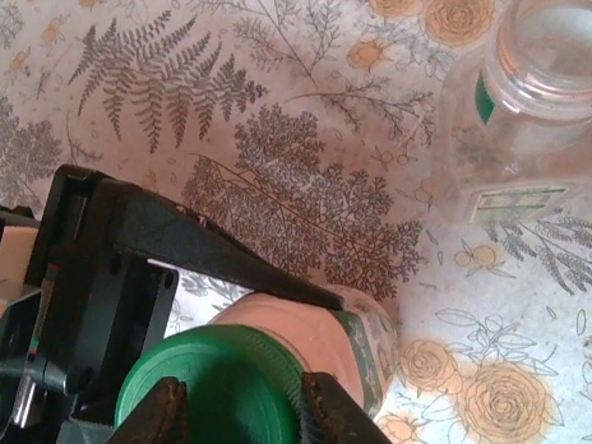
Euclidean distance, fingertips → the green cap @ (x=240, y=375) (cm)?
0.5
